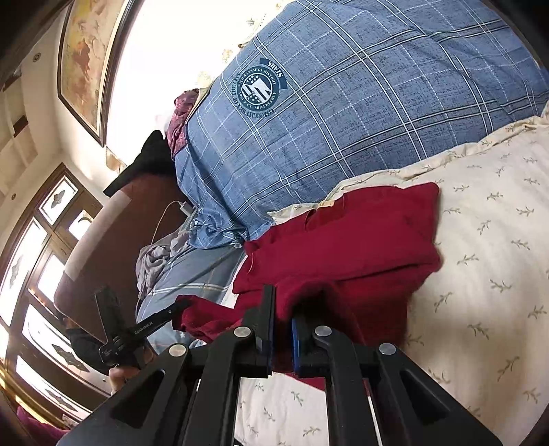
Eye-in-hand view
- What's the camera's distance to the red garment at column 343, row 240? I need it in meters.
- 0.28 meters
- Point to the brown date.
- I don't see any brown date in this image.
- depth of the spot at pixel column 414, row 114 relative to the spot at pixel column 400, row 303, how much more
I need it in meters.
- 0.08 meters
